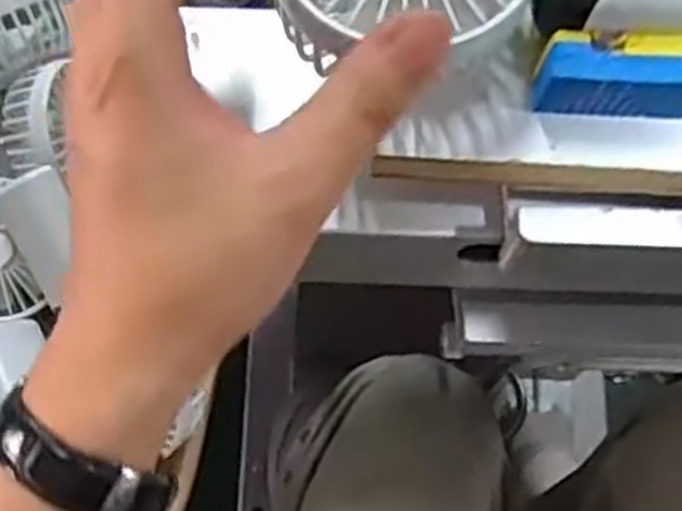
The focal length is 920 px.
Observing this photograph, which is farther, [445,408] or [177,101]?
[445,408]

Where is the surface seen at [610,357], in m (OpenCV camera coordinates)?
(0.127, 0.050, 0.446)

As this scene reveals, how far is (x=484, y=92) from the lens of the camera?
13.70 inches

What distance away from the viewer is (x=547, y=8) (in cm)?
33.4

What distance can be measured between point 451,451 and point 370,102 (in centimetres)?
30.4

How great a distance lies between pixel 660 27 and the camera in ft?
1.072

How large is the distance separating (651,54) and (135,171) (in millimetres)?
181

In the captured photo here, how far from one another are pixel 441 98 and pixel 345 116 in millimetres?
84

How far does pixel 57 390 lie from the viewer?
0.893 feet

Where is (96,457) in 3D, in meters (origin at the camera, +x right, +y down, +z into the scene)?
(-0.073, 0.060, 0.264)

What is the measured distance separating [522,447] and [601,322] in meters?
0.572

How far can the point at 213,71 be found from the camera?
0.390 meters

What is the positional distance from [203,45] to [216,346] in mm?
172

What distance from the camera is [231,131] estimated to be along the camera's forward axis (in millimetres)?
267

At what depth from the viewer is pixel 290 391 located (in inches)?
40.76

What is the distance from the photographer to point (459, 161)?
1.113 ft

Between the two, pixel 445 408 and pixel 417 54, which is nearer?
pixel 417 54

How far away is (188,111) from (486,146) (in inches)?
4.77

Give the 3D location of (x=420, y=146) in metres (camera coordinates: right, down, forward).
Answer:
(0.027, -0.038, 0.339)

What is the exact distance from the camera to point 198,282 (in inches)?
10.16
